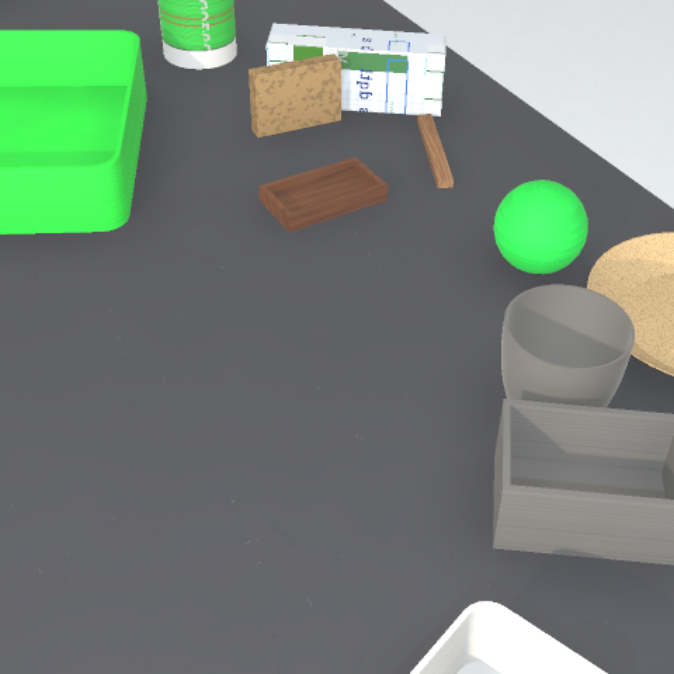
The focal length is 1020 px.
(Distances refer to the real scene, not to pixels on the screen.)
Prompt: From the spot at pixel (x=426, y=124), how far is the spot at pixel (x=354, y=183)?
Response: About 94 millimeters

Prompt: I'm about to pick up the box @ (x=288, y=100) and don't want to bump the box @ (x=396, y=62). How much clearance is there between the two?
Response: About 6 millimeters

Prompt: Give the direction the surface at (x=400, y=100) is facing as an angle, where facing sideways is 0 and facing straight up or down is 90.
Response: About 0 degrees

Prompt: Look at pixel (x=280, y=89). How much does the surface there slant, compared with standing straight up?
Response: About 0 degrees

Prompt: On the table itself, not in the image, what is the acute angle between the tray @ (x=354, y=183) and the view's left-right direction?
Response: About 31 degrees

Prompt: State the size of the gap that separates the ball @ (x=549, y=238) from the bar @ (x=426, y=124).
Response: About 71 millimeters

